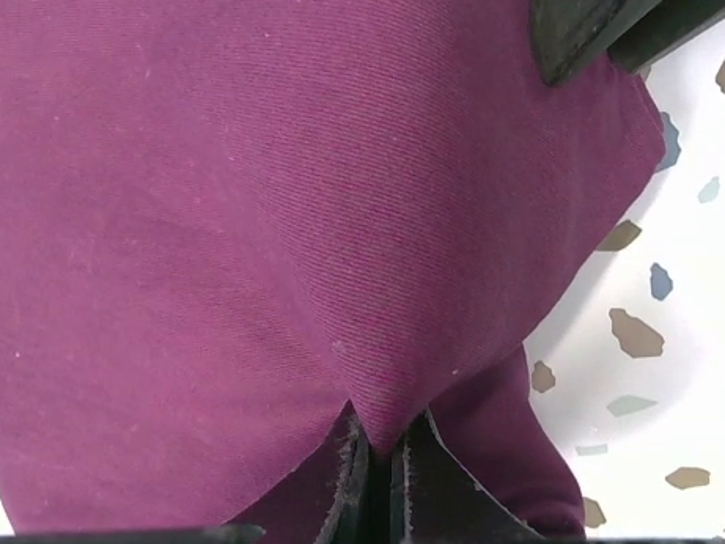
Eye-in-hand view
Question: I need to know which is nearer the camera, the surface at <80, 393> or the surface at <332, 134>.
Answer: The surface at <332, 134> is nearer.

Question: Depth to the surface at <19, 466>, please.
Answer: 22.4 centimetres or so.

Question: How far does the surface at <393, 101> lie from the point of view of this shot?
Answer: It's 11.4 centimetres away.

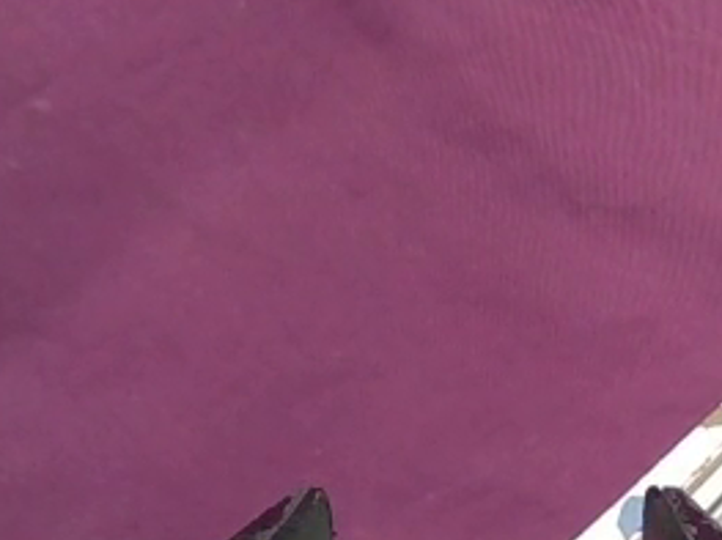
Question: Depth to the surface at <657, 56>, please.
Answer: 29.7 centimetres or so.

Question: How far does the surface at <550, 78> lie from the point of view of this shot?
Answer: It's 28.7 centimetres away.

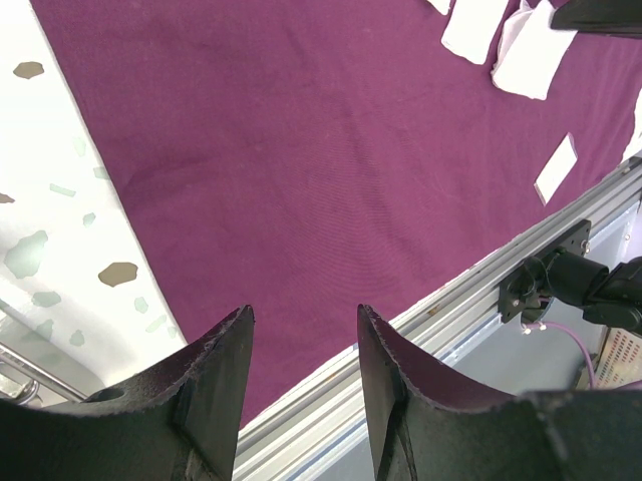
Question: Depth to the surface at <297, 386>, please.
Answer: 33.0 centimetres or so.

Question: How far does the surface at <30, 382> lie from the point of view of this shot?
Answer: It's 20.2 centimetres away.

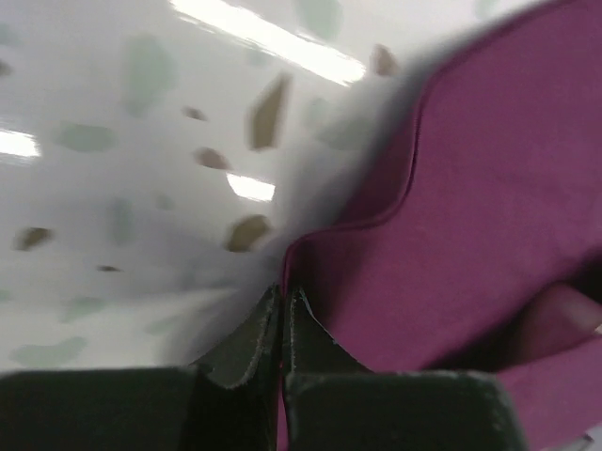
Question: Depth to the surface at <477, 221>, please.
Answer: 18.2 centimetres or so.

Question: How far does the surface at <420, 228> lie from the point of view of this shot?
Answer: It's 16.8 centimetres away.

